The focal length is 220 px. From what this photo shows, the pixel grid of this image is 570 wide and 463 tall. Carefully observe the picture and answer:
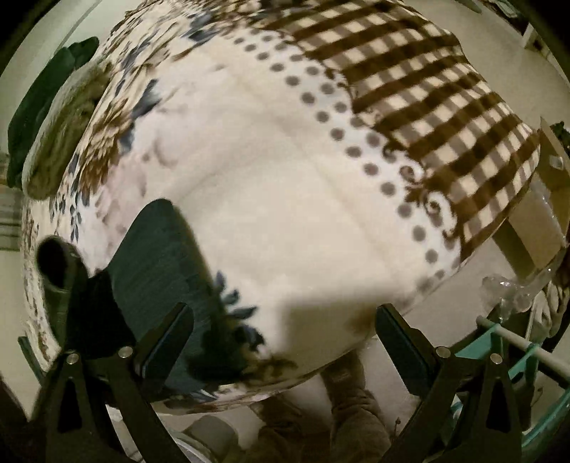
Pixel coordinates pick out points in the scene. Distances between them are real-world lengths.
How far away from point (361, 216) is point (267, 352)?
0.462 ft

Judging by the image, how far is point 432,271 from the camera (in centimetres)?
14.7

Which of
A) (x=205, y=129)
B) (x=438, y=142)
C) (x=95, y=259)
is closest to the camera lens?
(x=438, y=142)

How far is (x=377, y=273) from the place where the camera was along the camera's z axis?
0.513 ft

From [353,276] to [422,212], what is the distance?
3.01 inches

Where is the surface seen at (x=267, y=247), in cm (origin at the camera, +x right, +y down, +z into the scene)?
(-1.1, 0.5, 17.6)

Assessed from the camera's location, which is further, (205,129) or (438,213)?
(205,129)

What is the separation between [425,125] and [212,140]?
192 millimetres

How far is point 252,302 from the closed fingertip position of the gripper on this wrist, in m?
0.059

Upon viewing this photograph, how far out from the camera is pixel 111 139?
8.40 inches

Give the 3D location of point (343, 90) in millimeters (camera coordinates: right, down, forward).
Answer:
(55, -134, 155)

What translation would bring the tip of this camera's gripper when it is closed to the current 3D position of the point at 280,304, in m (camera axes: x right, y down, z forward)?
(-0.002, 0.016, 0.045)

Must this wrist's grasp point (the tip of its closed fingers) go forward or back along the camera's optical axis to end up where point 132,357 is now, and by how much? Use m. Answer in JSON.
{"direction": "back", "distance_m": 0.071}

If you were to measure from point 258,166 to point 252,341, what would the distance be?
0.501 ft

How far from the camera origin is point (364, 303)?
160 millimetres

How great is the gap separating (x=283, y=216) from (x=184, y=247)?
0.293ft

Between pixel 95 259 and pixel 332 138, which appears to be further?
pixel 95 259

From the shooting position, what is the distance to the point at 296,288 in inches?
6.74

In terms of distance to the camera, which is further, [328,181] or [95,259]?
[95,259]

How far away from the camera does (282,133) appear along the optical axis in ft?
0.550

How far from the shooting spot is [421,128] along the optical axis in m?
0.142

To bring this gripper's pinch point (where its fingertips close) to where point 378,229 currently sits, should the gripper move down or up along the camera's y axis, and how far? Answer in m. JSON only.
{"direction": "up", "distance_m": 0.045}

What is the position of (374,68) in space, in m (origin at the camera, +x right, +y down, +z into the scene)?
(0.087, -0.161, 0.142)

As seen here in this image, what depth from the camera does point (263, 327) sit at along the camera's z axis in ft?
0.586

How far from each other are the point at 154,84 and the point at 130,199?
0.156 meters

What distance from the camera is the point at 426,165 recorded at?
14.4 cm

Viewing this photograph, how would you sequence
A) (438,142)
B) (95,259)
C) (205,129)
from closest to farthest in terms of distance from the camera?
(438,142)
(205,129)
(95,259)
